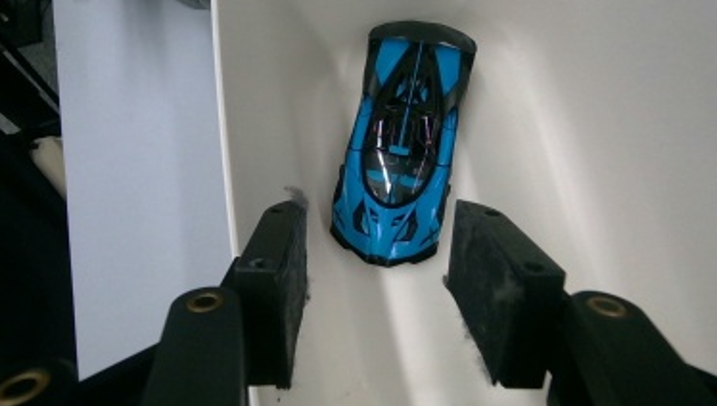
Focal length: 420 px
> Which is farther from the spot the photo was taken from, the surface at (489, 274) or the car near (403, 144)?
the car near (403, 144)
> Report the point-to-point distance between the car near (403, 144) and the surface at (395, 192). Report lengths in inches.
1.1 inches
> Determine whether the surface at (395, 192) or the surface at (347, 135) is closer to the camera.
the surface at (395, 192)
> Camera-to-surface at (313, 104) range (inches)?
11.6 inches
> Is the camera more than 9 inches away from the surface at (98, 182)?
yes
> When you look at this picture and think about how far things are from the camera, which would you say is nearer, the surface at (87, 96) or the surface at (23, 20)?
the surface at (87, 96)
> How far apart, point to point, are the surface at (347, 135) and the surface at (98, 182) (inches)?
7.2 inches
